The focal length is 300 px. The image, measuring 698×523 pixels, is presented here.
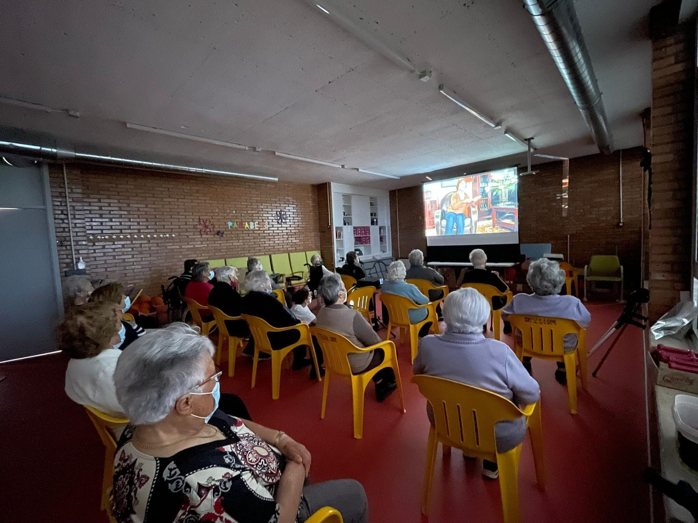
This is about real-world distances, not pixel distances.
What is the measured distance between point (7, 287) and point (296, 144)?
4.70m

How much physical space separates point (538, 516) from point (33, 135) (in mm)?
5916

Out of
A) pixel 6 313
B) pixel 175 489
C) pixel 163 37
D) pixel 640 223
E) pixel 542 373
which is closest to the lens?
pixel 175 489

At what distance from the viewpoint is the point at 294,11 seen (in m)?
2.03

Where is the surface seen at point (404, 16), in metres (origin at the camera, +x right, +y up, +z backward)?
(0.40, 1.77, -2.17)

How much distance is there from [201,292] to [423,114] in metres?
3.77

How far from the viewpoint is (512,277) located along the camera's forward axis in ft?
22.9

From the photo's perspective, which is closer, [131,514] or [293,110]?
[131,514]

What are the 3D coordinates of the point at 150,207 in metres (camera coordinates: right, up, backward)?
(-3.84, 1.04, -5.80)

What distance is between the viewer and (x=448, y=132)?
472 centimetres

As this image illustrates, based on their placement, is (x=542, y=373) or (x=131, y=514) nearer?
(x=131, y=514)

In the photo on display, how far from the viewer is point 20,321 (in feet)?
14.5

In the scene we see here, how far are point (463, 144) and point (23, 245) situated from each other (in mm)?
7228

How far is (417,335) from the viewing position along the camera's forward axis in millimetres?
3412

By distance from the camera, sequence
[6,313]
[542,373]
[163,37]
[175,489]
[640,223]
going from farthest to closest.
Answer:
[640,223], [6,313], [542,373], [163,37], [175,489]

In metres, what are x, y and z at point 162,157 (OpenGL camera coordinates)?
(-3.08, 1.72, -4.96)

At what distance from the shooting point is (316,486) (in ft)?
3.96

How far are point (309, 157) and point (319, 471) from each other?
5.16 metres

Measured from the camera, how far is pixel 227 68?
2.64m

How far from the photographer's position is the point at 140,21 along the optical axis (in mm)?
2029

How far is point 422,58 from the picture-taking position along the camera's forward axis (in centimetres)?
271

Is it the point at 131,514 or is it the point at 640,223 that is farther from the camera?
the point at 640,223

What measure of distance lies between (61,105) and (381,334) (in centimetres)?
453
